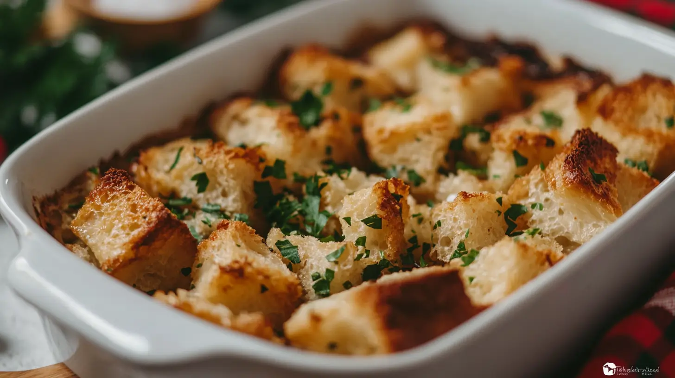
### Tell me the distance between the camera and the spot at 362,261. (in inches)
Judging by eye, the spot at 362,261 is 13.3 inches from the camera.

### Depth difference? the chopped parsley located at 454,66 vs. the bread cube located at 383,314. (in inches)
The chopped parsley located at 454,66 is farther from the camera than the bread cube located at 383,314 by 7.0 inches.

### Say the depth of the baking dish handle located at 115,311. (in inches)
The distance from the camera to the baking dish handle located at 115,311 comes out to 11.3 inches.

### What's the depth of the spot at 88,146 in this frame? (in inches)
The depth of the spot at 88,146 is 14.9 inches.

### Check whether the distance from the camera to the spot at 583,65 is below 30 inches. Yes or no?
Yes.

